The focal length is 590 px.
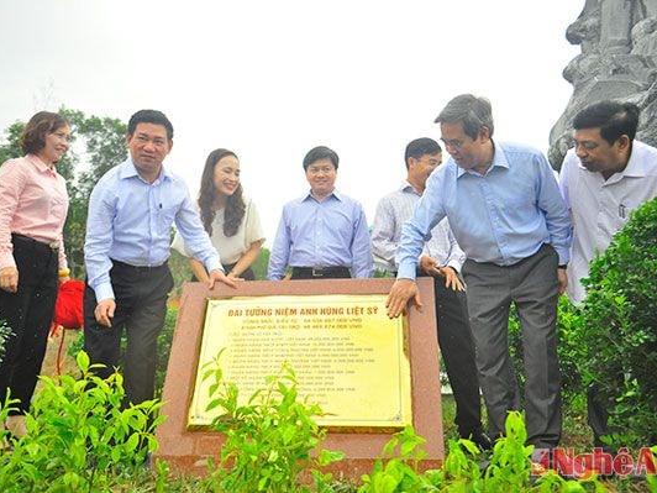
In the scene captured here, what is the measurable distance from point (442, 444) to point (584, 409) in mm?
3327

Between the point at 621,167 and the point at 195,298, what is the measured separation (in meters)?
2.55

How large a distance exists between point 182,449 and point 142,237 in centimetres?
137

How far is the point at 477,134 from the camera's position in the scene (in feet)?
10.6

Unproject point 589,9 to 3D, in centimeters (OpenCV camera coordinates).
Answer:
(587, -533, 1334)

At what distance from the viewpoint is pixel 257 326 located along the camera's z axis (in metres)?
3.19

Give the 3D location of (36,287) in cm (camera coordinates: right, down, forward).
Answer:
(-194, 27, 393)

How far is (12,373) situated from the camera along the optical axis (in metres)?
3.87

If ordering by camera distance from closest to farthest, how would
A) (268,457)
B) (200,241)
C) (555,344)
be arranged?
1. (268,457)
2. (555,344)
3. (200,241)

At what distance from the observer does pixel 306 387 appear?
2.94 m

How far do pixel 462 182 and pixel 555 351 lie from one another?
1.07m

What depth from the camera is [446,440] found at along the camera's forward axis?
13.3ft

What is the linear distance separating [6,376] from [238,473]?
9.31 feet

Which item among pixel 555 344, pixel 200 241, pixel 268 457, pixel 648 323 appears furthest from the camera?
pixel 200 241

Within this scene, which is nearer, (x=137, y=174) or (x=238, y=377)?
(x=238, y=377)

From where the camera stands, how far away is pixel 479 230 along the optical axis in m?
3.38

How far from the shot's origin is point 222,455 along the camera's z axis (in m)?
1.77

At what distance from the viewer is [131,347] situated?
356 cm

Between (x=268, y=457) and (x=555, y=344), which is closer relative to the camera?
(x=268, y=457)

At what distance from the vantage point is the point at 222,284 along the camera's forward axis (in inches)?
135

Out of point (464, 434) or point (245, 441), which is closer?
point (245, 441)

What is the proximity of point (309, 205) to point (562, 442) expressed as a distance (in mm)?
2579

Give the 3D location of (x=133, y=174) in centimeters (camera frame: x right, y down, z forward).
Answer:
(-122, -45, 372)
